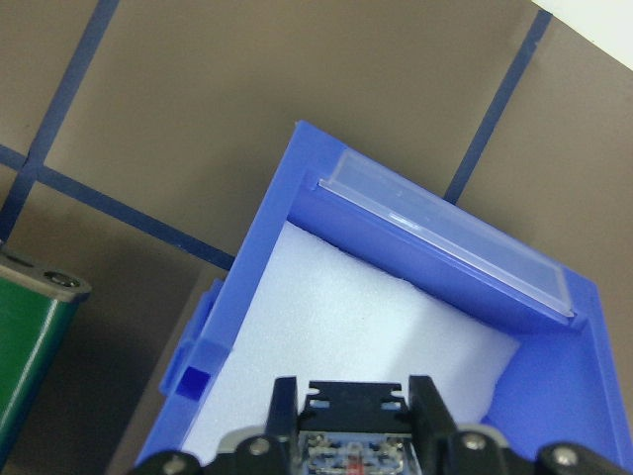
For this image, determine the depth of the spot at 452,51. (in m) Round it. 0.29 metres or so.
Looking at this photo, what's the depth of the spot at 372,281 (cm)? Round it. The spot at 372,281 sits about 27 centimetres away.
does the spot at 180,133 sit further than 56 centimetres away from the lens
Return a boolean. False
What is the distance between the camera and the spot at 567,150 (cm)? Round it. Depth: 31 centimetres.
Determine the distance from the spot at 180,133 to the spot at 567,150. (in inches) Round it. Straight line: 10 inches.
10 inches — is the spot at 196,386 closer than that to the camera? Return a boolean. True
